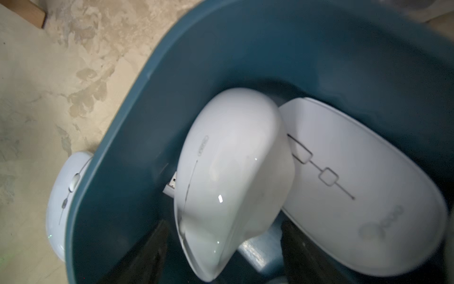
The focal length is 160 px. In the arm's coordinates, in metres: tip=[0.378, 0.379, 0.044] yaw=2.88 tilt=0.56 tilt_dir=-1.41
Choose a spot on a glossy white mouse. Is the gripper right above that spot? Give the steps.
Glossy white mouse: at (73, 170)
Spot straight below the gripper: (234, 212)
Error right in the image ≈ -0.147 m
Error up in the image ≈ 0.026 m
Image right, in the arm's axes = (cos(yaw), sin(yaw)) = (cos(2.88), sin(2.88)) = (-0.966, 0.259)
Image up, in the arm's axes = (-sin(yaw), cos(yaw)) = (-0.259, -0.966)
Move = error right * image right + error up * image up = -0.147 * (-0.966, 0.259) + 0.026 * (-0.259, -0.966) = (0.135, -0.063) m
Goal = tip + move = (0.378, 0.379) + (0.135, -0.063) = (0.513, 0.316) m
Distance to move = sqrt(0.135^2 + (-0.063)^2) = 0.149 m
Lined up (within 0.02 m)? 0.149 >= 0.02, so no
